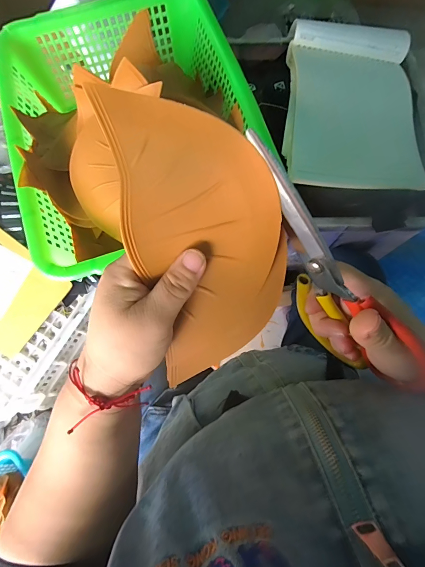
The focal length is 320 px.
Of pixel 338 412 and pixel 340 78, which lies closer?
pixel 338 412

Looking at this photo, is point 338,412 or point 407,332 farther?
point 338,412

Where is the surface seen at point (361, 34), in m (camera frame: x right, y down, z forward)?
(0.227, -0.379, 0.486)

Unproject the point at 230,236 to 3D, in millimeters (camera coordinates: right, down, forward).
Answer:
(12, -32, 217)

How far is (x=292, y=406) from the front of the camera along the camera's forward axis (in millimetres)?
241

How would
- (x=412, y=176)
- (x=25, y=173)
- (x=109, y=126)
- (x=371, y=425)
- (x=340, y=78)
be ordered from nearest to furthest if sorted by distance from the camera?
(x=109, y=126)
(x=371, y=425)
(x=25, y=173)
(x=412, y=176)
(x=340, y=78)

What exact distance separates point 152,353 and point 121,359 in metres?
0.019

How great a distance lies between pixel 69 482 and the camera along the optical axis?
220 millimetres

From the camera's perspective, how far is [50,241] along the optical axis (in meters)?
0.362

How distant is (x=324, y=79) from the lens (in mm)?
508

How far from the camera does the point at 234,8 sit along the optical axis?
4.302 ft

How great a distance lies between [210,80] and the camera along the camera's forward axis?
18.12 inches

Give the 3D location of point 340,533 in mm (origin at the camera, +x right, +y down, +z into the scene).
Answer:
(69, 134, 171)

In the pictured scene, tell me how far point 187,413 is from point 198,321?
147 mm

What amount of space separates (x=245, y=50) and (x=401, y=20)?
3.556 ft

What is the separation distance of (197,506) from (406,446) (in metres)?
0.136

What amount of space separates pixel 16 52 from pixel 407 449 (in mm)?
617

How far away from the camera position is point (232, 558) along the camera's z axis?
0.159 meters

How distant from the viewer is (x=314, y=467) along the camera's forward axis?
7.75 inches

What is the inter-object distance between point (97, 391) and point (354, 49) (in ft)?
1.951

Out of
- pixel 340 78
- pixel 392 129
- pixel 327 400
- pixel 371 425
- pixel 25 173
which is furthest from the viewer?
pixel 340 78

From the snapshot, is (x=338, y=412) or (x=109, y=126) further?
(x=338, y=412)

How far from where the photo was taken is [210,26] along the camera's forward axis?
16.61 inches
